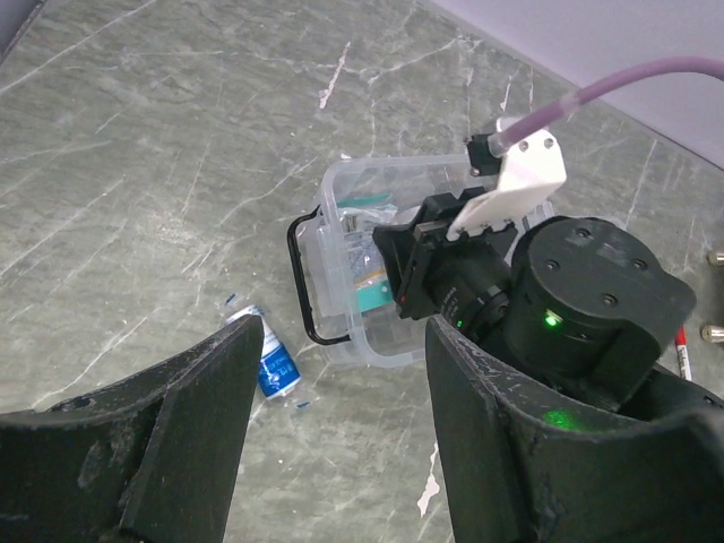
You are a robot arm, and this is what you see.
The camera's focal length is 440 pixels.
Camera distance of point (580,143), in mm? around 629 millimetres
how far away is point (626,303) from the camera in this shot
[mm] around 181 millimetres
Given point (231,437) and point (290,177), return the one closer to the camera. point (231,437)
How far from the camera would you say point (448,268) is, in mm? around 294 millimetres
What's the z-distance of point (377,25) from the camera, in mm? around 554 millimetres
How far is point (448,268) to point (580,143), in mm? around 461 millimetres
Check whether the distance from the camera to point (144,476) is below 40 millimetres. no
